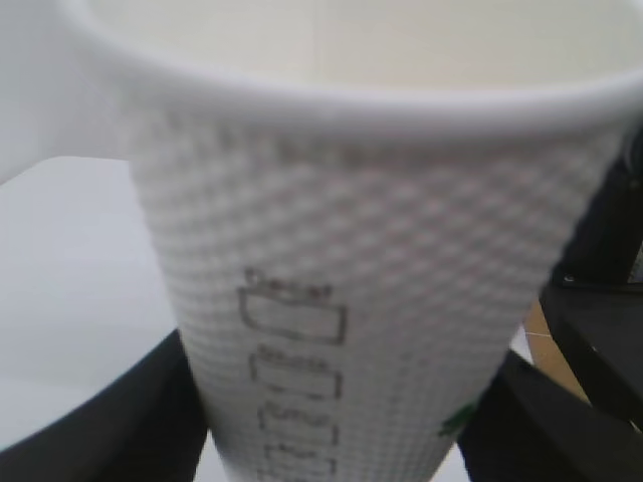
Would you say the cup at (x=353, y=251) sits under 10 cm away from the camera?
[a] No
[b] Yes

[b]

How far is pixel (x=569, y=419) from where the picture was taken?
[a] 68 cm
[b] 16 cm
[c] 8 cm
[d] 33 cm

[c]

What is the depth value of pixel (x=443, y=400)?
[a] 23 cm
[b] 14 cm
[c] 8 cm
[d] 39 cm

[c]

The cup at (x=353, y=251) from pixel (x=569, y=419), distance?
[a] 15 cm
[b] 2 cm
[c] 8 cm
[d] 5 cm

[d]

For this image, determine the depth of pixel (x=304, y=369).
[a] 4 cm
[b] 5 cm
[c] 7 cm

[c]

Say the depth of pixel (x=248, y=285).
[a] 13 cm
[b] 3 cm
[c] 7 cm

[c]

